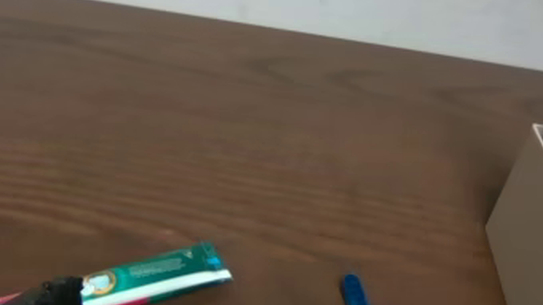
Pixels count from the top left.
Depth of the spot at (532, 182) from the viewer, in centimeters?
29.4 cm
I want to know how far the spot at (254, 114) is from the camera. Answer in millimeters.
450 mm
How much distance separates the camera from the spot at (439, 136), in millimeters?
457 mm
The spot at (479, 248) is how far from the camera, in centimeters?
34.7 cm
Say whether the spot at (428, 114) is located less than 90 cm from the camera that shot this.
yes
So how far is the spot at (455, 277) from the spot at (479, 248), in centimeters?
3.6 cm
